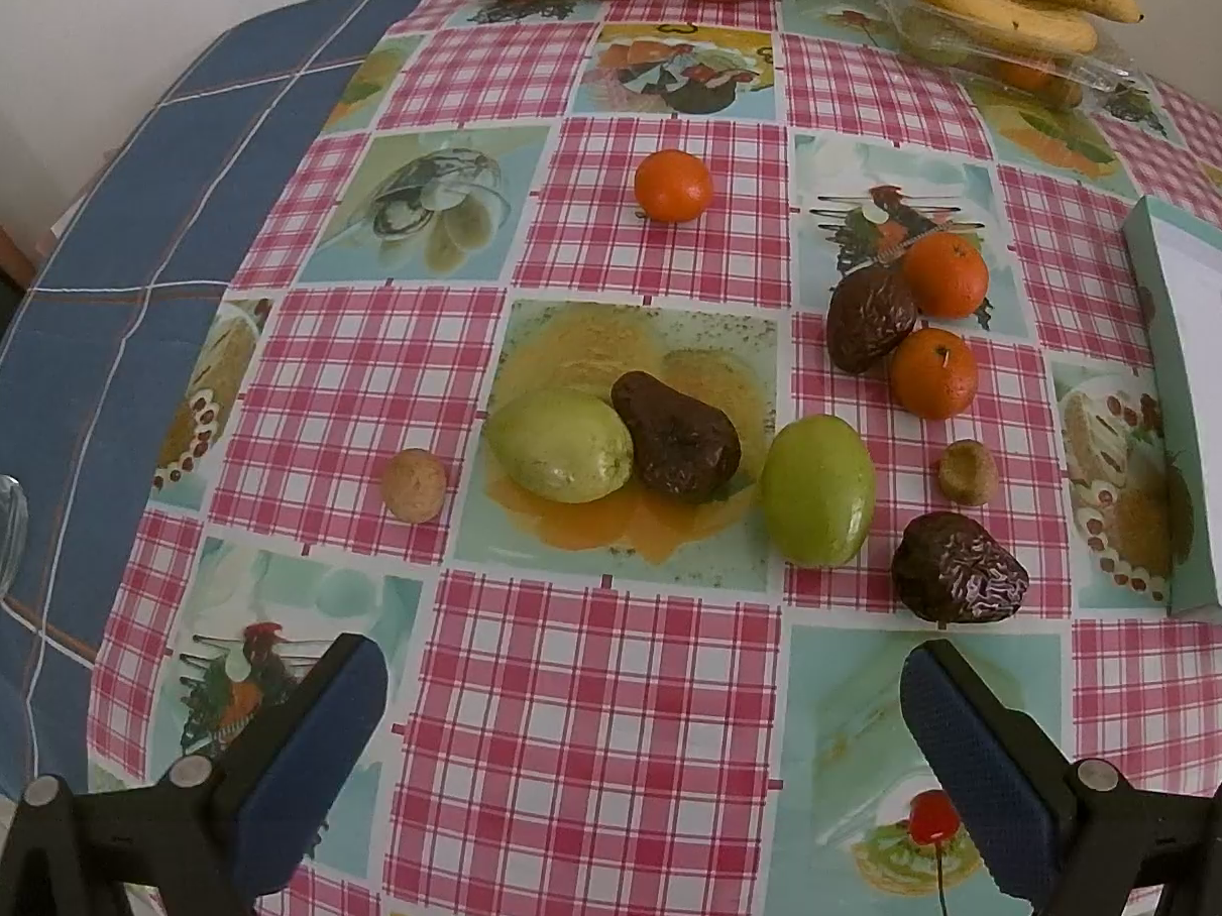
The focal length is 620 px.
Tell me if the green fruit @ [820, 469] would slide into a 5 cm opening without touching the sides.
Yes.
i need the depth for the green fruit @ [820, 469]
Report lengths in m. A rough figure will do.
0.19 m.
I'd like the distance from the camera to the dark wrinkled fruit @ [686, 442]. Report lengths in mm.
200 mm.
